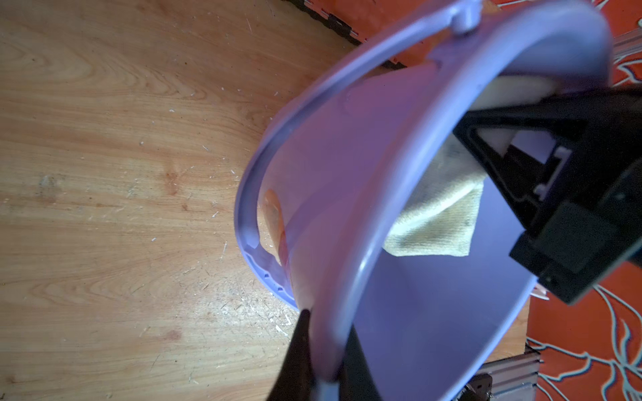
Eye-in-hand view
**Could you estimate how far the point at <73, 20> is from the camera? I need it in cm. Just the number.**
21.9

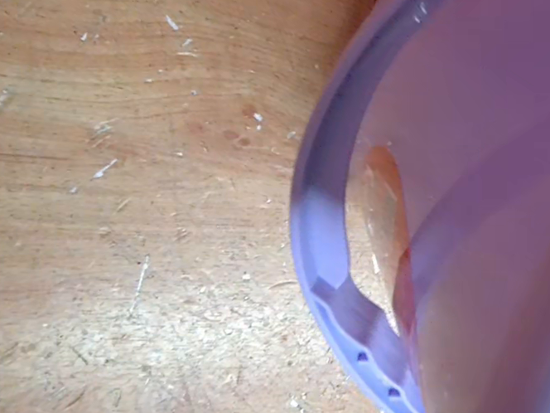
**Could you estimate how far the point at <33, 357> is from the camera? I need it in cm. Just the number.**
24.7

